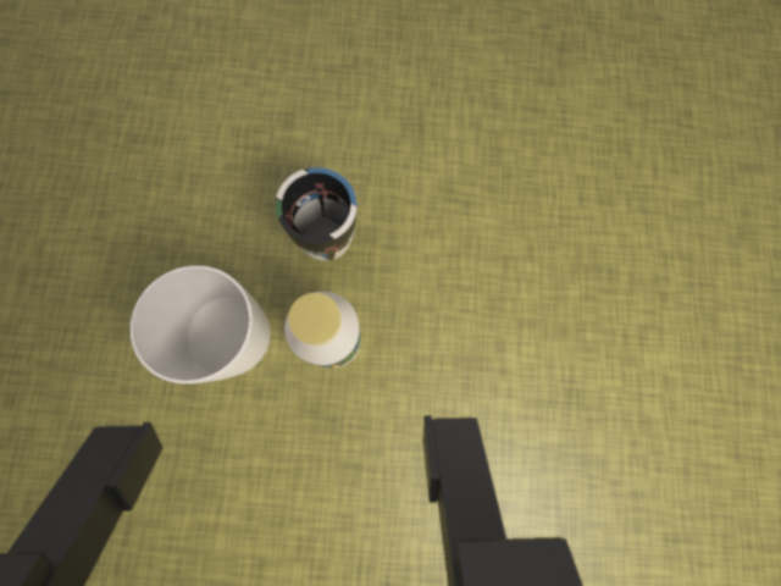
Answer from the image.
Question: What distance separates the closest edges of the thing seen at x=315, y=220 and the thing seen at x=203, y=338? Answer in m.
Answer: roughly 0.05 m

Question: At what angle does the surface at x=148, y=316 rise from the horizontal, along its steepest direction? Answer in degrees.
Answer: roughly 88 deg

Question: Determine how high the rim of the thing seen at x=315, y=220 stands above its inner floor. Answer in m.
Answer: roughly 0.07 m

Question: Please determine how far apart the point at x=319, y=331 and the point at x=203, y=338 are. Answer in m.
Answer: roughly 0.18 m

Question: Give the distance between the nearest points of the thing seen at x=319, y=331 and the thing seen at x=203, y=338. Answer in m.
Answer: roughly 0.03 m

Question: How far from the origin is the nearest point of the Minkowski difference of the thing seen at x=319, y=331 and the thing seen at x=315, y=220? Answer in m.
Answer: roughly 0.04 m

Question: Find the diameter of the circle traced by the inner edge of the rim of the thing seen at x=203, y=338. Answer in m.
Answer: roughly 0.08 m

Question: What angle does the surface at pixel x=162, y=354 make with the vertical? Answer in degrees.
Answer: roughly 3 deg

